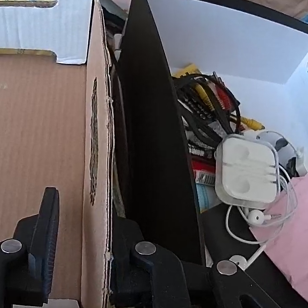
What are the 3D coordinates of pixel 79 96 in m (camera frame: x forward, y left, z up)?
(0.168, 0.049, 0.038)

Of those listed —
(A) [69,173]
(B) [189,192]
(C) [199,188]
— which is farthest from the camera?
(C) [199,188]

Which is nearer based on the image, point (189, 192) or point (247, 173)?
point (189, 192)

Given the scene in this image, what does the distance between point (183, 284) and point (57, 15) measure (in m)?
0.161

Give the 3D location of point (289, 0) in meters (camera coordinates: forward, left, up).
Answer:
(0.674, -0.471, 0.447)

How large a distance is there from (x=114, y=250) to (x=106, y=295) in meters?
0.016

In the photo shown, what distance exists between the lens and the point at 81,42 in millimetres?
165

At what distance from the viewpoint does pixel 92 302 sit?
8.9 centimetres

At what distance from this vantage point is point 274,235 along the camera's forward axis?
0.701ft

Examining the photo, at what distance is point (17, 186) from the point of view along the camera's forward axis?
0.131 m

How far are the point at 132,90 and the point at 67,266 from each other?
153mm

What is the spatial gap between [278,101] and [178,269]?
1.164 feet

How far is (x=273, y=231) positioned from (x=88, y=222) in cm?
17.7

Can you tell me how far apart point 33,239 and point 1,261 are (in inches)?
0.60

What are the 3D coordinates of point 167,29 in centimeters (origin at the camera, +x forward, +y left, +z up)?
(27.3, -2.0, 13.4)

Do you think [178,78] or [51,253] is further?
[178,78]

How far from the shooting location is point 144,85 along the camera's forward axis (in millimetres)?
193

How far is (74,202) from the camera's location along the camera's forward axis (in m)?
0.137

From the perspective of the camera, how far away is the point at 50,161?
0.470 feet

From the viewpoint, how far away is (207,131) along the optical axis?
253 mm

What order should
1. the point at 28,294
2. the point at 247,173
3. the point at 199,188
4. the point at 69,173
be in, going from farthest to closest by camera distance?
the point at 199,188
the point at 247,173
the point at 69,173
the point at 28,294

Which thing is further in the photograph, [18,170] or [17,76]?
[17,76]

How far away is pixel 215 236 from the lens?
21.2 centimetres
